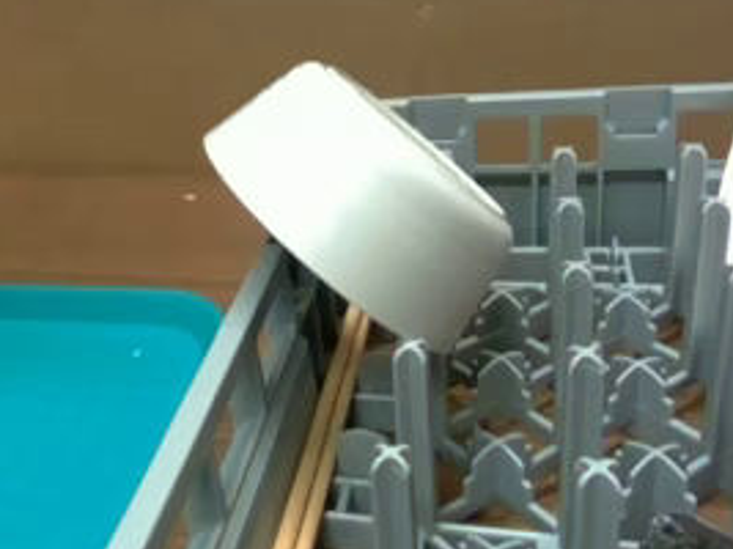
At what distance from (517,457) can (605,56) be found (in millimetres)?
329

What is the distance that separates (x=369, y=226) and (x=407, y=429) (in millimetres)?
76

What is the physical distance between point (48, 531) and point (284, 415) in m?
0.116

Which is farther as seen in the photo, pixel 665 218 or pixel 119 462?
pixel 665 218

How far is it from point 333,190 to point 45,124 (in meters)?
0.487

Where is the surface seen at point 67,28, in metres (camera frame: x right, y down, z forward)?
(-0.225, -0.185, 0.637)

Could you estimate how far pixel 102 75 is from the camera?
65.2 cm

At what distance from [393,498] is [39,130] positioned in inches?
21.41

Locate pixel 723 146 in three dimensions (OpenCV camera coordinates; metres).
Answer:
(0.175, -0.065, 0.483)

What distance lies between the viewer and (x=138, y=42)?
2.078ft

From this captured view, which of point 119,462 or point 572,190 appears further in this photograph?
point 572,190

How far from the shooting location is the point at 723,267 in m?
0.371

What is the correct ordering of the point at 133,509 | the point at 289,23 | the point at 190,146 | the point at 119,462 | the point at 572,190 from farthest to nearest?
the point at 190,146 > the point at 289,23 > the point at 572,190 > the point at 119,462 > the point at 133,509

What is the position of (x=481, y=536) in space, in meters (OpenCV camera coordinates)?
(0.037, 0.090, 0.322)

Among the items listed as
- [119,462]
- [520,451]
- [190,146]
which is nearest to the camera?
[520,451]

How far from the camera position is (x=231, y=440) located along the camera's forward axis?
11.53 inches

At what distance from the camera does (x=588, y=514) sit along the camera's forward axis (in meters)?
0.239

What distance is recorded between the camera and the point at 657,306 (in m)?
0.449

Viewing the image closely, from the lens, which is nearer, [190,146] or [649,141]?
[649,141]

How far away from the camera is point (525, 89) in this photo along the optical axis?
0.601 meters

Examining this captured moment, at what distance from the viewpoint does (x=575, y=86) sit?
59.5 cm

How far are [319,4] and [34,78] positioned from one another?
240mm

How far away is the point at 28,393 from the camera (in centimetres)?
43.6
